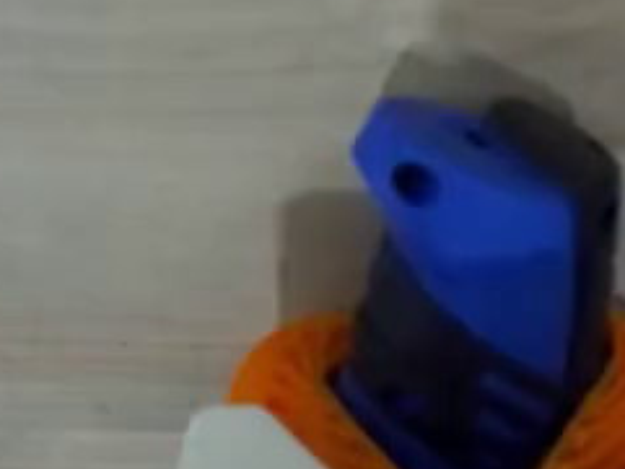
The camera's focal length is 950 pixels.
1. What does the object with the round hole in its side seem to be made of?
It seems to be made of hard plastic.
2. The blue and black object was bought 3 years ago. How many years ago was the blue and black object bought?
The blue and black object was bought 3 years ago.
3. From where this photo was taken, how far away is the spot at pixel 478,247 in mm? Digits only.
147
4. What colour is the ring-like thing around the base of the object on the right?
Bright orange
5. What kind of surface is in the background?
It is a pale, light greyish surface with a faint wood-like grain.
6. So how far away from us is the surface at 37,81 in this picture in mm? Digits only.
154
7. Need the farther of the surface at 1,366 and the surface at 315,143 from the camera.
surface at 1,366
